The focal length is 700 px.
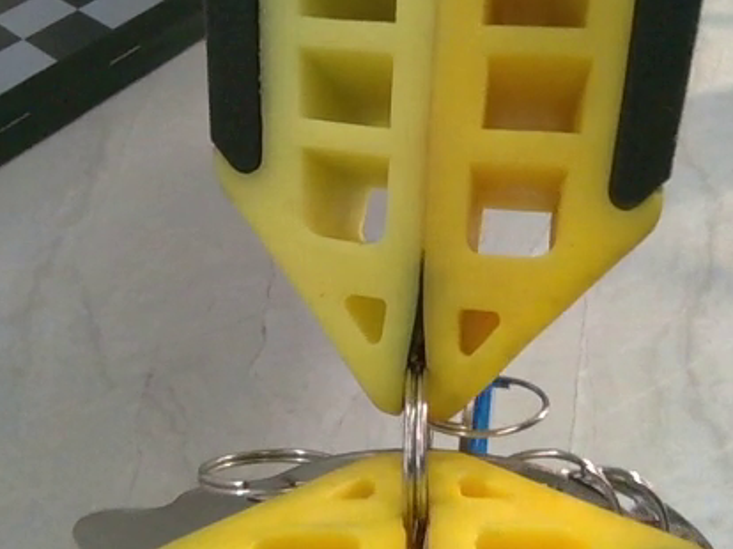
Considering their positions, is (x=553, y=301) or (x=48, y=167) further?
(x=48, y=167)

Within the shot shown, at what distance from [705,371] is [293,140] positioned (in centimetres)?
26.7

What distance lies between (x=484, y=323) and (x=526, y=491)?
1.9 centimetres

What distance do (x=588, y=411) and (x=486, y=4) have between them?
0.808 ft

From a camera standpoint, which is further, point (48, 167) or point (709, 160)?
point (48, 167)

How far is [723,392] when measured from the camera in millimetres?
283

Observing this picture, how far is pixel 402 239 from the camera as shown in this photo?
0.078 metres

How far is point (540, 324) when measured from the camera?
7.8cm

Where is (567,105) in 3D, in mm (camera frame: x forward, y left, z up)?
(76, -23, 19)

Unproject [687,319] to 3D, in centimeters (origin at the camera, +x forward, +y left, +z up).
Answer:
(30.5, -14.5, -2.0)

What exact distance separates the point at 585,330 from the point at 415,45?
26.1 cm

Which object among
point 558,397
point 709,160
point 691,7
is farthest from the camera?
point 709,160

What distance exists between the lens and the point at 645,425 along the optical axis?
0.915 ft

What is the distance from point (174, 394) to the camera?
1.035ft

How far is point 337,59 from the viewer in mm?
75

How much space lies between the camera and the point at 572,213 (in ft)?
0.238

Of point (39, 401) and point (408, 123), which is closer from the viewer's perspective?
point (408, 123)

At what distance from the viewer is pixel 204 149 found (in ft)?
1.355

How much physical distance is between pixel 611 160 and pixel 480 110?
1.5cm

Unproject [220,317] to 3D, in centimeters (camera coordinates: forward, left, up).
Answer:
(33.8, 6.9, -2.0)

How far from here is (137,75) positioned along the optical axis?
458 millimetres

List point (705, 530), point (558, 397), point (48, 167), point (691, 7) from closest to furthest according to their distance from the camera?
point (691, 7), point (705, 530), point (558, 397), point (48, 167)

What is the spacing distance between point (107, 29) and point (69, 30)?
0.024m
